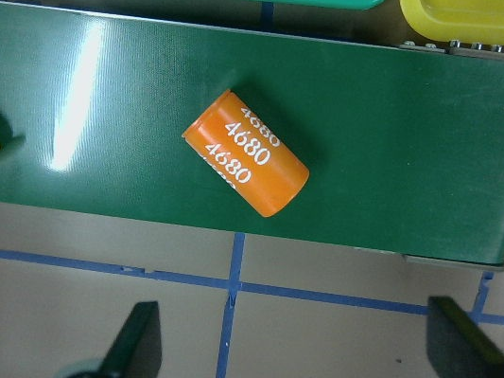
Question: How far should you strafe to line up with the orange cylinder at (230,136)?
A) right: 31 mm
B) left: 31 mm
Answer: B

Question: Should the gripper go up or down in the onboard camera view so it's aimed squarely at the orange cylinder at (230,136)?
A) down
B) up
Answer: B

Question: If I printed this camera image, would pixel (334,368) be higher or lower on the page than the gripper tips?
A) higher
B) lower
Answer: B

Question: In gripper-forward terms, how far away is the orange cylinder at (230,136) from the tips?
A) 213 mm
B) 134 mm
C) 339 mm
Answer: B

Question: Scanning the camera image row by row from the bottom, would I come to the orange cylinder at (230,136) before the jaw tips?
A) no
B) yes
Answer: A

